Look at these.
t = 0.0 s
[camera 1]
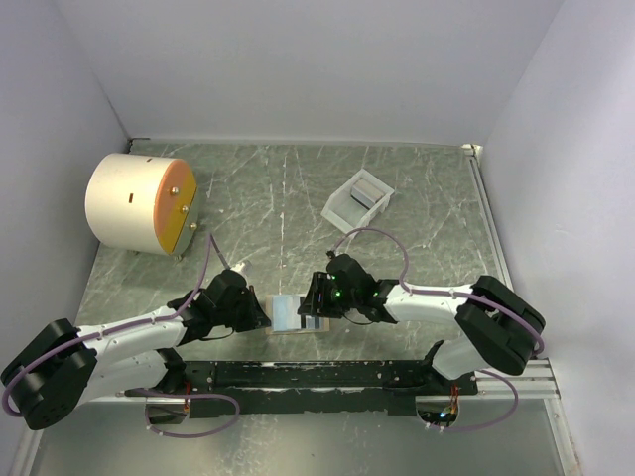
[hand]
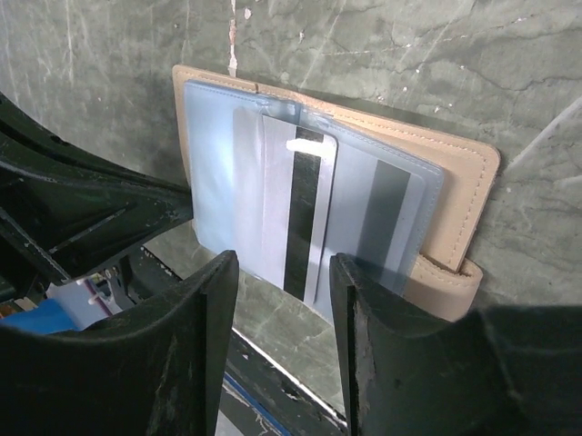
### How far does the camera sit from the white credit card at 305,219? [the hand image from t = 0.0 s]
It's roughly 6.0 inches from the lens.

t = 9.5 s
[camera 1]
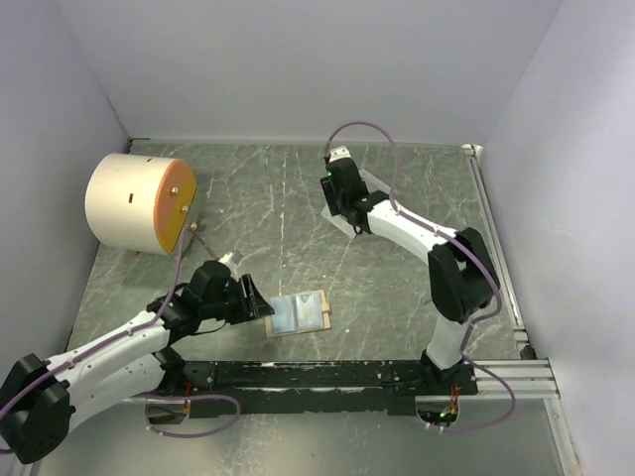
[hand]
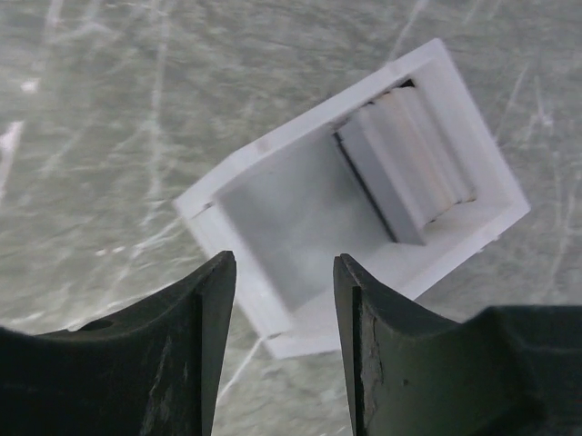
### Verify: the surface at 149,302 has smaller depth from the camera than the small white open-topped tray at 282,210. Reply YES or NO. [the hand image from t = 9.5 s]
YES

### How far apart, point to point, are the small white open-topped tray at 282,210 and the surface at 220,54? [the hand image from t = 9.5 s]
Around 4.8 inches, point to point.

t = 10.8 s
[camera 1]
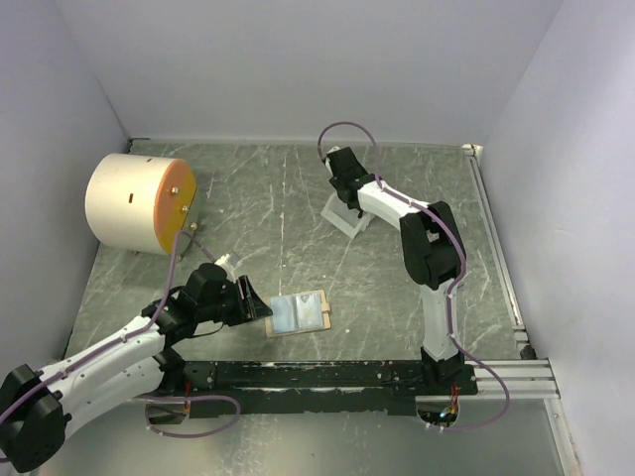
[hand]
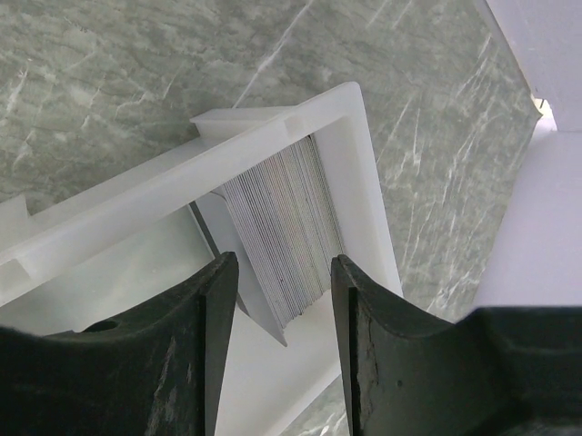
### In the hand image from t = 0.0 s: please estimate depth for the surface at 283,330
8.5 inches.

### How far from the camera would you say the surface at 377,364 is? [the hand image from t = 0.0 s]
Approximately 2.7 inches.

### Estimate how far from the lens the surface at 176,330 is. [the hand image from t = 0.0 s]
Roughly 3.2 inches.

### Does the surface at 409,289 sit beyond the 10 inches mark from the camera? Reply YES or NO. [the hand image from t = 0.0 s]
NO

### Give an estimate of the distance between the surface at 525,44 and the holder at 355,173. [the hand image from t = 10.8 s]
Straight line: 13.6 inches.

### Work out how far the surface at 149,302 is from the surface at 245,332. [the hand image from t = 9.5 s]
Roughly 6.9 inches.

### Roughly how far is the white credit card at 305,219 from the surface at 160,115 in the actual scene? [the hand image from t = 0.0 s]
5.1 inches or so.

